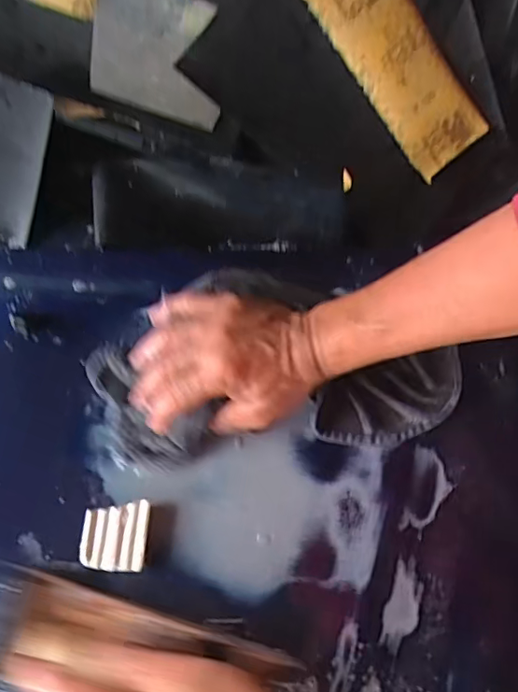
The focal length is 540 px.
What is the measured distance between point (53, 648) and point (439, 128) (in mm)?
552

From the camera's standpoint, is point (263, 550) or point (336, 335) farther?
point (263, 550)

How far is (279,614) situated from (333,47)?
51.2 cm

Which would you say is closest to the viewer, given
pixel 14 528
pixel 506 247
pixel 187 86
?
pixel 506 247

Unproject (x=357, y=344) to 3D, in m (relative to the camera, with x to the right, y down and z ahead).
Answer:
(0.070, -0.001, 0.390)

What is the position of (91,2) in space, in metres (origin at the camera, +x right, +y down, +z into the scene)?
(-0.152, -0.312, 0.495)

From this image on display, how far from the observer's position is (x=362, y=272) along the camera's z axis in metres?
0.497

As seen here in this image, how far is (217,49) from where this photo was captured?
0.512m

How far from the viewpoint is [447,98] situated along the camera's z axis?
522 millimetres

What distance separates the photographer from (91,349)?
0.470 metres

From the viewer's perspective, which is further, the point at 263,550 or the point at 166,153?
the point at 166,153

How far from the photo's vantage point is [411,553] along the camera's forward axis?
46.3 cm

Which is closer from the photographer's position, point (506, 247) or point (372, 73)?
point (506, 247)

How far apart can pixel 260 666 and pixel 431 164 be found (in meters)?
0.469

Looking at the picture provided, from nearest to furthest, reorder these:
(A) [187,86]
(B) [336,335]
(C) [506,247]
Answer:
(C) [506,247] → (B) [336,335] → (A) [187,86]

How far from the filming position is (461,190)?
0.538 metres

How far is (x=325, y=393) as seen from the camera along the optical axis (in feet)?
1.515

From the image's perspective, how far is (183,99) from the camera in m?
0.498

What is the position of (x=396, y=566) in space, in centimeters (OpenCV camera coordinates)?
(11.6, 18.8, 45.9)

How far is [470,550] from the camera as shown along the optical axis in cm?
47.9

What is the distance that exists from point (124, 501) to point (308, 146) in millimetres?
366

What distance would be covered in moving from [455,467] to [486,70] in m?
0.382

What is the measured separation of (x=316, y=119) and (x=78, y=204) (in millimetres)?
250
